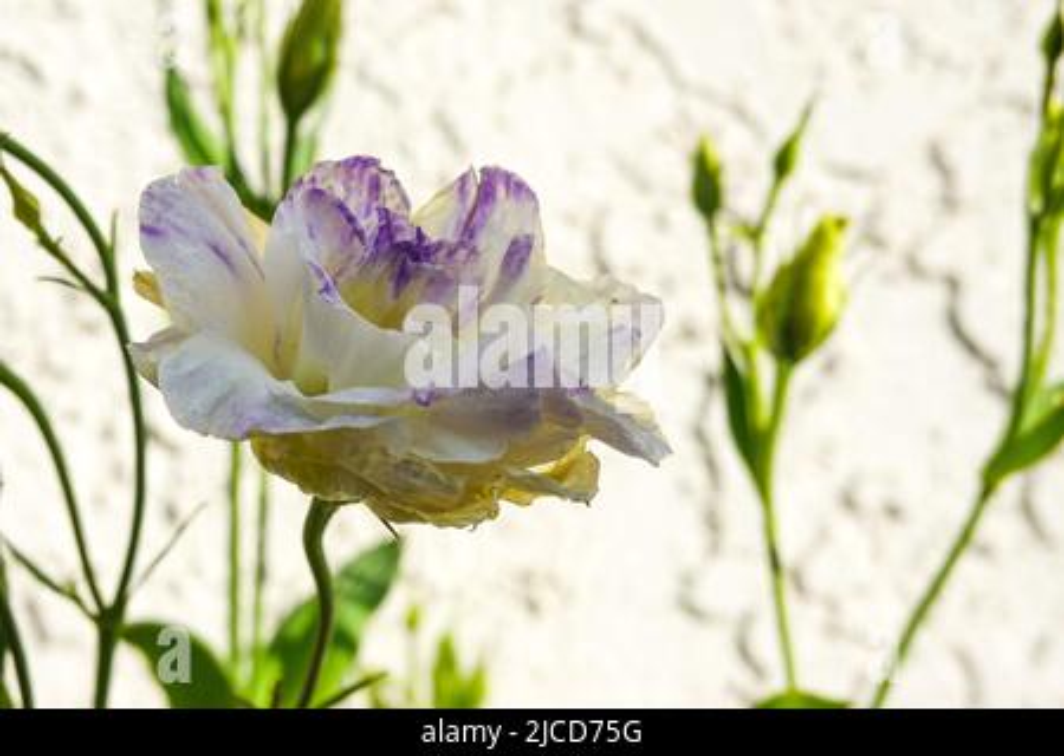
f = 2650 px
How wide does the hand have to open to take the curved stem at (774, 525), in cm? 0.2cm wide.
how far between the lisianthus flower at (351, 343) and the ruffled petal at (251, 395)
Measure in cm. Somewhere around 1.9cm.
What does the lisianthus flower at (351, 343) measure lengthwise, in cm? It's about 7.2cm long.
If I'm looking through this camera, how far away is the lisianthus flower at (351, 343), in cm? It's 33.9cm away.
